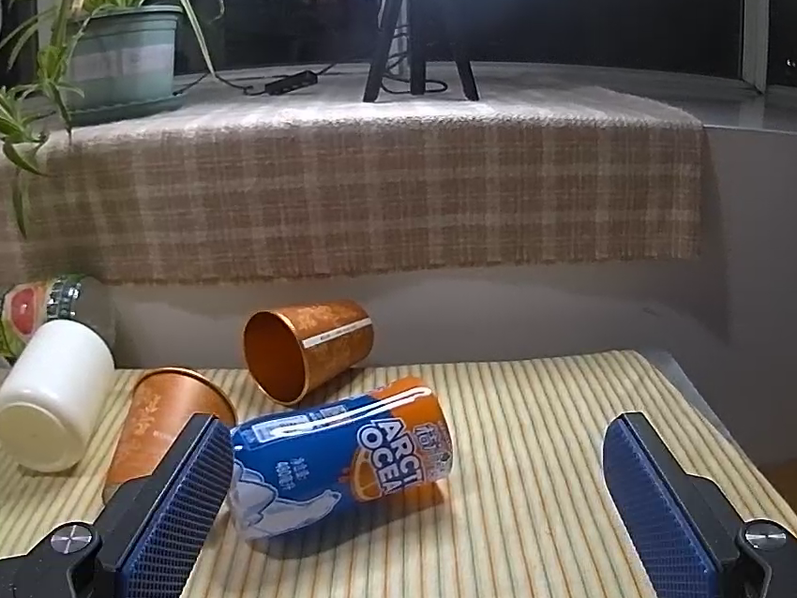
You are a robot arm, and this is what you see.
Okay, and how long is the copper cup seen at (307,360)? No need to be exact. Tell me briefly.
I make the copper cup seen at (307,360) about 4 inches.

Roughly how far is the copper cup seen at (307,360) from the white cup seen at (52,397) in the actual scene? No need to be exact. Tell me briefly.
I'd say 7 inches.

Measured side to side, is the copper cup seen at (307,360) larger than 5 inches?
No.

